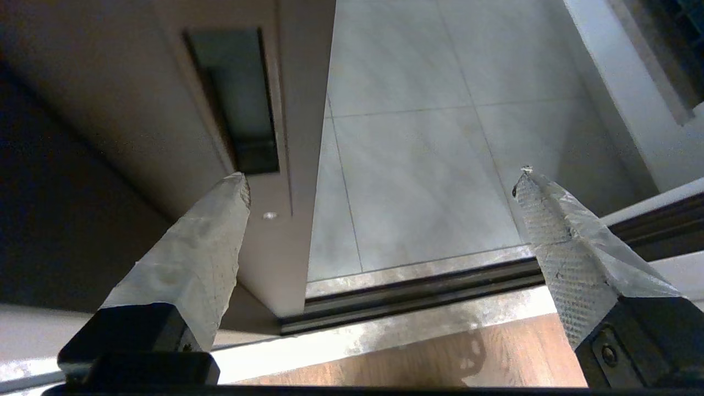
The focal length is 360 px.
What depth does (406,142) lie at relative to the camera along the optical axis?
1408 millimetres

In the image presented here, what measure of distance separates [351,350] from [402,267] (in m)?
0.320

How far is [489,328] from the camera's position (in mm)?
1143

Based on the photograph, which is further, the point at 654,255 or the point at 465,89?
the point at 465,89

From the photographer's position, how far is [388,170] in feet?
4.446

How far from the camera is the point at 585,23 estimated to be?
1.551 m

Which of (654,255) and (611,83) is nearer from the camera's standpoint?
(654,255)

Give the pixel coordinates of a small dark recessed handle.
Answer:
[236,104]

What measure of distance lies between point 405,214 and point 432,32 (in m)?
0.902

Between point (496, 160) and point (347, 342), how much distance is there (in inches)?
35.99

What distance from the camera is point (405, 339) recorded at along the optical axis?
111.8cm

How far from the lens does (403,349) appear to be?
1108 mm

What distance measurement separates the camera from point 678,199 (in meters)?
0.804

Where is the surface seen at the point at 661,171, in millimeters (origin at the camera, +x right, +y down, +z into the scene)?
(1189, -118, 1357)

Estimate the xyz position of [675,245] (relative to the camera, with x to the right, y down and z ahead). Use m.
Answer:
(0.771, 0.101, 0.842)

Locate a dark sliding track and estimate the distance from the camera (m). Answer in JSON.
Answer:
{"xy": [417, 295], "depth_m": 1.174}

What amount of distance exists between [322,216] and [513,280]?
683 mm

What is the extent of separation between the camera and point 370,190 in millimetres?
1316

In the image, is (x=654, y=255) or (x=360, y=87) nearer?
(x=654, y=255)
